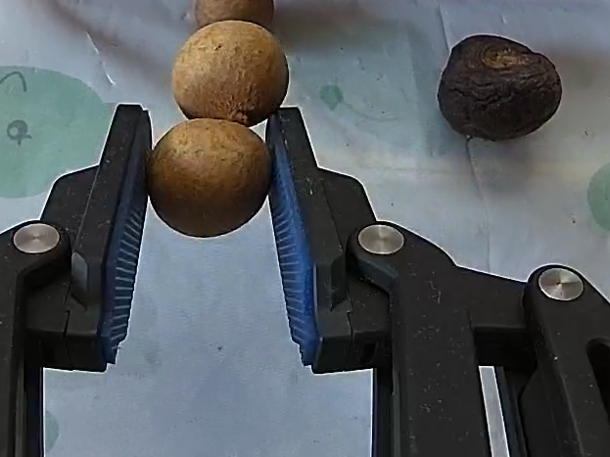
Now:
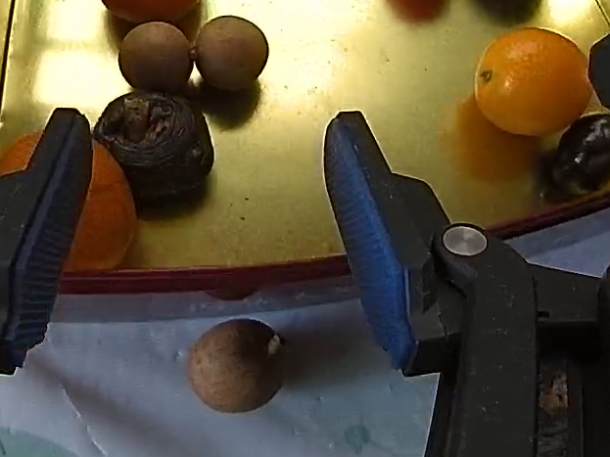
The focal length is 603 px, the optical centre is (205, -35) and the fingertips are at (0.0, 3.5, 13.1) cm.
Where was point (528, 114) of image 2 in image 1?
out of view
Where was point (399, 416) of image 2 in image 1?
[366, 85]
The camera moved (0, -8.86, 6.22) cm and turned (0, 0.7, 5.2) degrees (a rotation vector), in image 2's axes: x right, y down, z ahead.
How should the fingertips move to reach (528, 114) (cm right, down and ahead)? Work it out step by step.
In image 1: out of view, so can't triangulate
Estimated depth ≈ 16.4 cm
Right of the camera ≈ 10.0 cm
Down from the camera ≈ 4.6 cm
Offset = (right, down, depth) - fingertips = (10.0, 4.6, 16.4) - (0.0, 3.5, 13.1) = (10.0, 1.1, 3.3) cm
Between the fingers? no
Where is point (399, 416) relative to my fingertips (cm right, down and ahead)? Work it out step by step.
In image 1: (366, 85)
Lens distortion: too large to triangulate
Estimated depth ≈ 12.2 cm
Right of the camera ≈ 5.2 cm
Down from the camera ≈ 12.1 cm
Offset = (right, down, depth) - fingertips = (5.2, 12.1, 12.2) - (0.0, 3.5, 13.1) = (5.2, 8.6, -0.9) cm
Between the fingers? no
